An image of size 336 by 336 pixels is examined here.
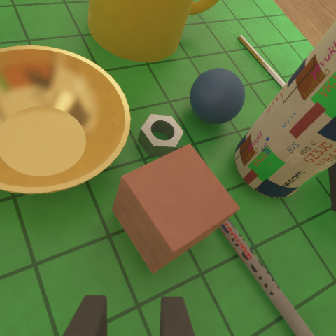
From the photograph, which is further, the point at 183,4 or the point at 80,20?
the point at 80,20

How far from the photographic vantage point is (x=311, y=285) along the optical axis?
0.657ft

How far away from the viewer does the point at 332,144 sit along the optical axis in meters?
0.166

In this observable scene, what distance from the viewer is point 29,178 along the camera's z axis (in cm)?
18.0

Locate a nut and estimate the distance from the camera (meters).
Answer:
(164, 128), 0.224 meters

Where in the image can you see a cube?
(172,206)

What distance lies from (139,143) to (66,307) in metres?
0.110

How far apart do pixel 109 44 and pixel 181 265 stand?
0.175 m

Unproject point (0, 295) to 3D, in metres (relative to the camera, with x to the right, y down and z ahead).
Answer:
(-0.081, 0.062, 0.155)

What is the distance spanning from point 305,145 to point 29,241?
0.514 ft

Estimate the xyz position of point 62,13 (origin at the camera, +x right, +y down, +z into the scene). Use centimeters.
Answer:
(-8.8, -12.9, 26.5)

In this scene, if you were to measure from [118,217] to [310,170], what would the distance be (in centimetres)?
11.6

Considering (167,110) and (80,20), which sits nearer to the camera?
(167,110)

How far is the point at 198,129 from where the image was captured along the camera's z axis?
0.788ft

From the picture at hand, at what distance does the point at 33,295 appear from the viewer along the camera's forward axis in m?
0.158

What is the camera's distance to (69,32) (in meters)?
0.256

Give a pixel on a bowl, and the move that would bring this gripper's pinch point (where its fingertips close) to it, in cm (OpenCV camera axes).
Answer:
(32, 119), offset (-7.6, -7.9, 10.2)

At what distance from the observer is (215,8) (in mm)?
328

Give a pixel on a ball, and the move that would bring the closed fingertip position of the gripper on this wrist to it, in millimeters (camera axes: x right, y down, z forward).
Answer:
[217, 96], offset (44, -96, 114)

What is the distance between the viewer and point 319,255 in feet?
0.697

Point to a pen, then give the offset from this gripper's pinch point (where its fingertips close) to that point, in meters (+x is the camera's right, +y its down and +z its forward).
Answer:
(265, 280), offset (0.067, 0.017, 0.085)

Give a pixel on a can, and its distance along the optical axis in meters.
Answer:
(322, 105), 0.154 meters
